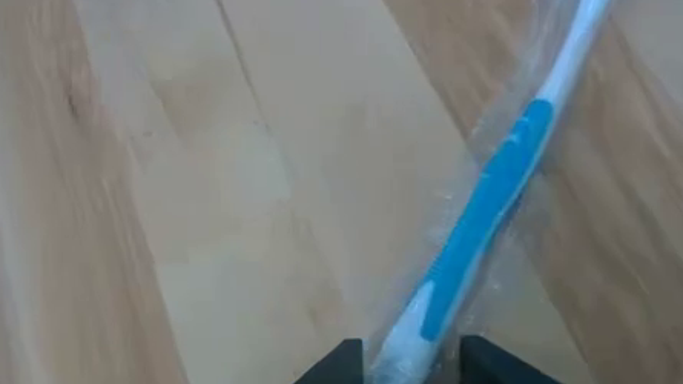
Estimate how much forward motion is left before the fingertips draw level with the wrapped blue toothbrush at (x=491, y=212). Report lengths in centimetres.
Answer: 1.3 centimetres
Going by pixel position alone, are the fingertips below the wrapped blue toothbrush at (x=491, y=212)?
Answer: yep
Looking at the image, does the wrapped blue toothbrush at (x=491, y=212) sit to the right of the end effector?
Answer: yep
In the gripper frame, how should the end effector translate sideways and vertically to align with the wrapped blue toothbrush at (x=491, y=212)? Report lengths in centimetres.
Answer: 1.7 centimetres to the right, 2.8 centimetres up
